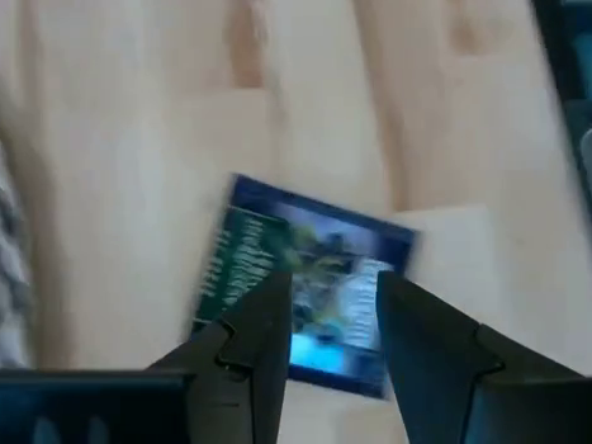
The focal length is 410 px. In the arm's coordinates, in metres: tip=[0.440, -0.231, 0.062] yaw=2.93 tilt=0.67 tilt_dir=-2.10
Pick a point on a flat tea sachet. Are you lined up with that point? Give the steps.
Flat tea sachet: at (303, 286)
Going straight down, the gripper lands at: (307, 303)
Error right in the image ≈ -0.001 m
Error up in the image ≈ 0.007 m
Image right, in the arm's axes = (cos(yaw), sin(yaw)) = (cos(2.93), sin(2.93)) = (-0.978, 0.210)
Image up, in the arm's axes = (-sin(yaw), cos(yaw)) = (-0.210, -0.978)
Move = error right * image right + error up * image up = -0.001 * (-0.978, 0.210) + 0.007 * (-0.210, -0.978) = (0.000, -0.007) m
Target = tip + move = (0.440, -0.231) + (0.000, -0.007) = (0.440, -0.238) m
Length of the move = sqrt(0.000^2 + (-0.007)^2) = 0.007 m
Lined up (within 0.02 m)? 0.007 < 0.02, so yes
